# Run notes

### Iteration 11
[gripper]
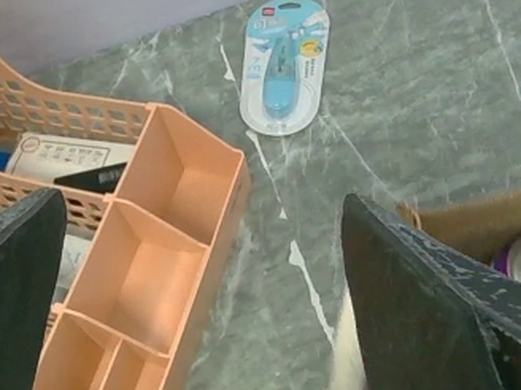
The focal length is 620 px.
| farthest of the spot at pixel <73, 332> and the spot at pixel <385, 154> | spot at pixel <385, 154> |
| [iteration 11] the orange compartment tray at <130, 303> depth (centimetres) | 44.5 |

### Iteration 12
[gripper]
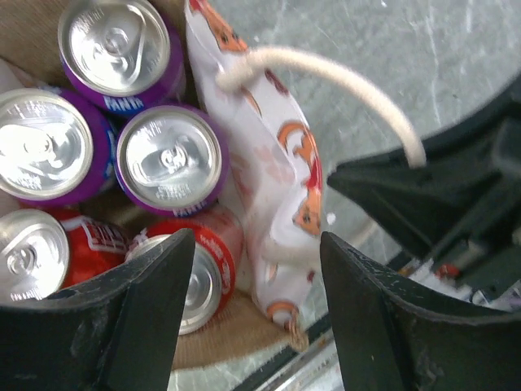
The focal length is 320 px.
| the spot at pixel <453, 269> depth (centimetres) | 17.2 |

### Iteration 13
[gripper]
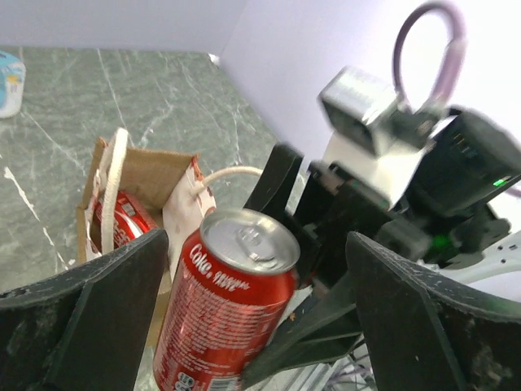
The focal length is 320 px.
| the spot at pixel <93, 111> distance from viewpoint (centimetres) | 60.0 |
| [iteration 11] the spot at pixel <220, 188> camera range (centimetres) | 50.6 |
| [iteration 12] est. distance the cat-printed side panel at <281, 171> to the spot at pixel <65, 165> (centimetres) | 11.7 |
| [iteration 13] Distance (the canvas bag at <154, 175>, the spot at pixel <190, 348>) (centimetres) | 33.7 |
